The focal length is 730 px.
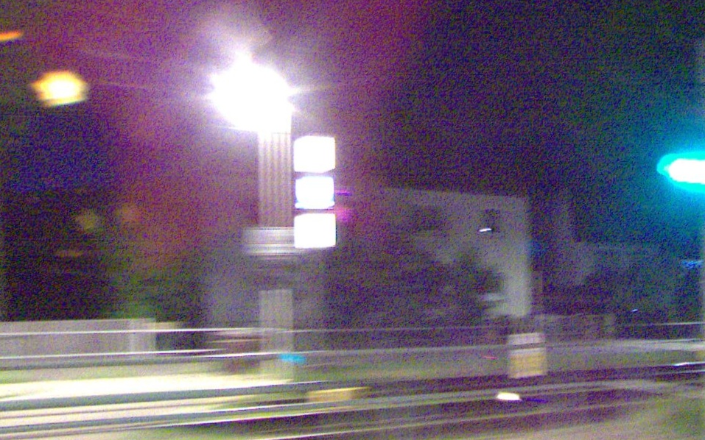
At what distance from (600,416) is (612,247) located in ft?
116

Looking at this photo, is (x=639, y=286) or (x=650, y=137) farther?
(x=639, y=286)

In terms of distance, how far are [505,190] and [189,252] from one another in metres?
17.5

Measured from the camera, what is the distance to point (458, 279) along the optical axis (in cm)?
2332

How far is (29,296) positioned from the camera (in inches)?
1492

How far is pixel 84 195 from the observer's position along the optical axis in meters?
68.8

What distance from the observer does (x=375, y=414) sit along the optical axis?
9598 millimetres

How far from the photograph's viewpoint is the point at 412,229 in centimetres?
3226

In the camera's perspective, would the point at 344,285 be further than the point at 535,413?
Yes

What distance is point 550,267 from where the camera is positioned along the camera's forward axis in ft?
139

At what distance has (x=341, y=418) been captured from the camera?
9.33m

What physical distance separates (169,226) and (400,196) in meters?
12.6

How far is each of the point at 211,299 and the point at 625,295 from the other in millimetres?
21930

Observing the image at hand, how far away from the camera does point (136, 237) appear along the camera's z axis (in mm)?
20975

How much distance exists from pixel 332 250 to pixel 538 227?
2093 centimetres

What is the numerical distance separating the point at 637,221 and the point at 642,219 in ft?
2.69

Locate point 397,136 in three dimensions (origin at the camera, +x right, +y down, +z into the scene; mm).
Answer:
(2274, -3894, 35828)

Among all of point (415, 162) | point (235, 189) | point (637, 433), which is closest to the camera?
point (637, 433)

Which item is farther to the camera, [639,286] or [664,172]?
[639,286]

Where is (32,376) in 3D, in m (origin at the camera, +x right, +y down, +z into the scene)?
(-5.98, 2.87, 14.23)

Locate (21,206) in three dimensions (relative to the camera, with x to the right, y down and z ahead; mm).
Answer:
(-27749, -940, 65500)

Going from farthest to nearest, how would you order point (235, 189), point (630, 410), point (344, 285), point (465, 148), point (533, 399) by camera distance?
point (465, 148), point (235, 189), point (344, 285), point (533, 399), point (630, 410)

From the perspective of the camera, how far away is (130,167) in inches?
905
